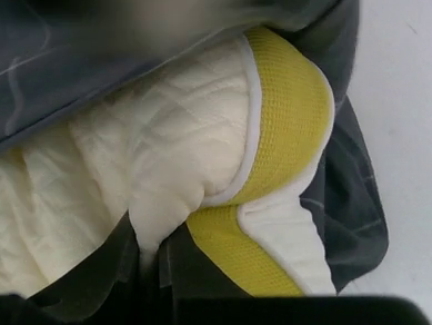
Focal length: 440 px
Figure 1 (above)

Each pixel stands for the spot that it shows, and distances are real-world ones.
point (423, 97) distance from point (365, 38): 55 mm
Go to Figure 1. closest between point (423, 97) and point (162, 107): point (162, 107)
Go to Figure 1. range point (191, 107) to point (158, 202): 28 mm
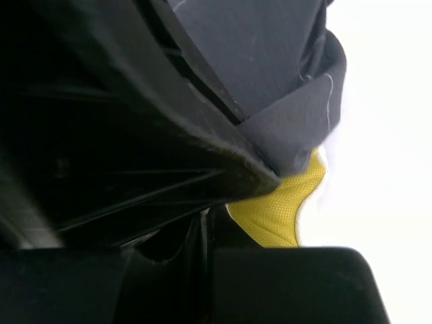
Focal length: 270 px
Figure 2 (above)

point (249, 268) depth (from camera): 32 mm
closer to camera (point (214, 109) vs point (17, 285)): point (17, 285)
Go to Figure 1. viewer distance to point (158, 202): 115 mm
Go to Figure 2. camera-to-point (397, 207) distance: 221 mm
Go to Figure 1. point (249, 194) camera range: 129 mm
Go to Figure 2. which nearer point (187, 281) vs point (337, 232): point (187, 281)
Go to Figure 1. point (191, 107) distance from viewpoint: 121 mm
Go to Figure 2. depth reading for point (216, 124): 70 mm
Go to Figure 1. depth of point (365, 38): 308 mm
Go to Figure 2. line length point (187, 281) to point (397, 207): 224 mm
